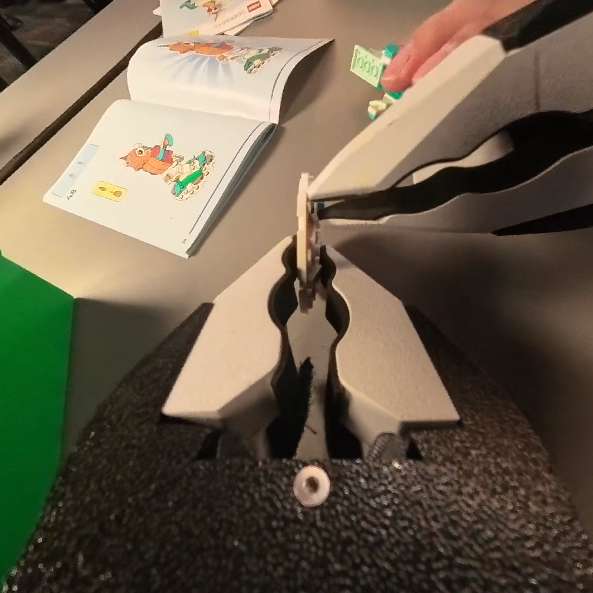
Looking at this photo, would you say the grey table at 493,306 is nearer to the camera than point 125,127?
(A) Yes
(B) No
A
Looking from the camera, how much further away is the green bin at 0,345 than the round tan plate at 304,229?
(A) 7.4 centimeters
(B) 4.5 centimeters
B
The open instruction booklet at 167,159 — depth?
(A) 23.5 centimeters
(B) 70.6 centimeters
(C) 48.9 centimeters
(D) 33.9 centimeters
A
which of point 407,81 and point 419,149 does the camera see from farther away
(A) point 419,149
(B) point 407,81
B
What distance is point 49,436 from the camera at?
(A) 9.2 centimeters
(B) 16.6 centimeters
B
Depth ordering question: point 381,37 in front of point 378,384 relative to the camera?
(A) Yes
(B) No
B
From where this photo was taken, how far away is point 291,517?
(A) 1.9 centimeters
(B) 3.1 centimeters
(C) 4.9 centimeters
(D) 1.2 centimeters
C
